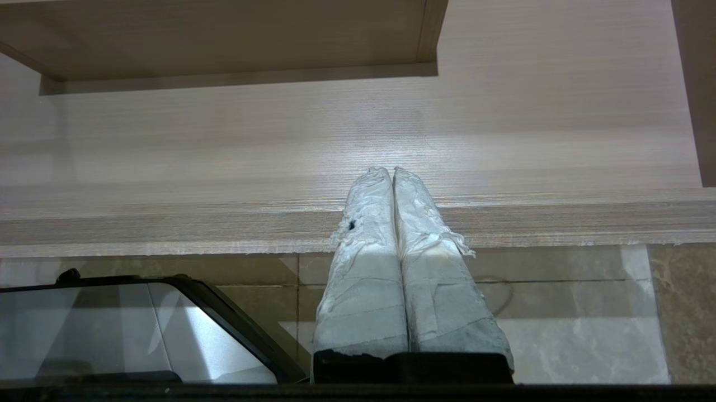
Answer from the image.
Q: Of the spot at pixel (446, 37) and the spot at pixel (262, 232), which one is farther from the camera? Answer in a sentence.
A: Seen from the camera, of the spot at pixel (262, 232) and the spot at pixel (446, 37) the further one is the spot at pixel (446, 37).
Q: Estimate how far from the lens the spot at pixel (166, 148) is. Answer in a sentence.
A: The camera sees the spot at pixel (166, 148) at a depth of 34.6 cm.
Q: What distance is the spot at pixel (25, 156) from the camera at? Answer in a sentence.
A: In camera coordinates, the spot at pixel (25, 156) has a depth of 34.9 cm.
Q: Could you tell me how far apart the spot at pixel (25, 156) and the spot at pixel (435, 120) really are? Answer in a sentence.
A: The spot at pixel (25, 156) and the spot at pixel (435, 120) sit about 39.5 cm from each other.
